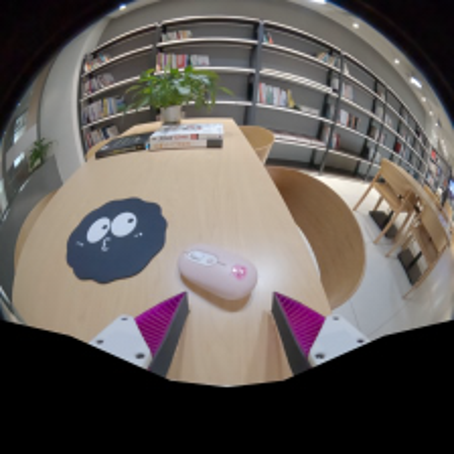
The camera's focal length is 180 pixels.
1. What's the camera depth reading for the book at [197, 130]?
56.8 centimetres
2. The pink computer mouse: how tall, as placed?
3.7 centimetres
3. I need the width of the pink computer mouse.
5.5 centimetres
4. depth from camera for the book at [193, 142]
55.7 centimetres
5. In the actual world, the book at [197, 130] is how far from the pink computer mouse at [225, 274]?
55.7 centimetres
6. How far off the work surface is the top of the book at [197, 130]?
5.4 centimetres
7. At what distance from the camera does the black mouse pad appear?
25.6 centimetres
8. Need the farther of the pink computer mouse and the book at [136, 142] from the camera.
the book
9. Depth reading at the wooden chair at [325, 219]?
44.9 centimetres
